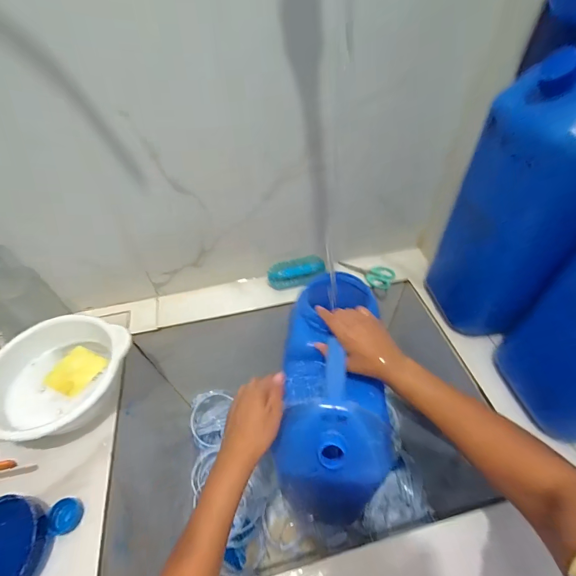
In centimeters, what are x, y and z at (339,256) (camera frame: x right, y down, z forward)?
(11.4, -6.9, 72.5)

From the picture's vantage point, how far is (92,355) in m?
0.571

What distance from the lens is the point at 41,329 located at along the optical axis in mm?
552

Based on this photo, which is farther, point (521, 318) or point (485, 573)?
point (521, 318)

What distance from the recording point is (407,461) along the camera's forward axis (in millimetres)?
815

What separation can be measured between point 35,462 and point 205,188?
499 mm

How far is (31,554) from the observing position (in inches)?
15.73

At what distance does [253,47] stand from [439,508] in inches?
38.11

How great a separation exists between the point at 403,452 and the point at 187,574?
668 mm

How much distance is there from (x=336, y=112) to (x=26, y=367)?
2.269 ft

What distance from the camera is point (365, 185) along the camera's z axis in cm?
64.2

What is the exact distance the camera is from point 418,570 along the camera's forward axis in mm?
395

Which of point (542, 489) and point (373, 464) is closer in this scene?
point (542, 489)

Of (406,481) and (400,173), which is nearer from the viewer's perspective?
(400,173)

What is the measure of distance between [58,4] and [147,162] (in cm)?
18.6

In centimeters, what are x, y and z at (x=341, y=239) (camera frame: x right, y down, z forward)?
(11.6, -10.4, 71.0)

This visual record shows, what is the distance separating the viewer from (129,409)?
1.900 feet

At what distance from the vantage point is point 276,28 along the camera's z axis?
1.385 feet

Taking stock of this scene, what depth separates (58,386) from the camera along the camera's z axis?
531 millimetres

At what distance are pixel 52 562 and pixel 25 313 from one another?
0.375 metres

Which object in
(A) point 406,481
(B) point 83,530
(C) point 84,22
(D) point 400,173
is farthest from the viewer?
(A) point 406,481

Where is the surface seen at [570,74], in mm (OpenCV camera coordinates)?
(302, -229, 352)

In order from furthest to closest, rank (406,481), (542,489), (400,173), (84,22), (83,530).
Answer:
(406,481)
(400,173)
(83,530)
(84,22)
(542,489)
